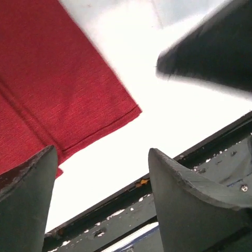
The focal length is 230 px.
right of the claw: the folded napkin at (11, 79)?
no
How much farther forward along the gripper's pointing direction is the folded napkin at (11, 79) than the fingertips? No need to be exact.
About 8 centimetres along the axis.
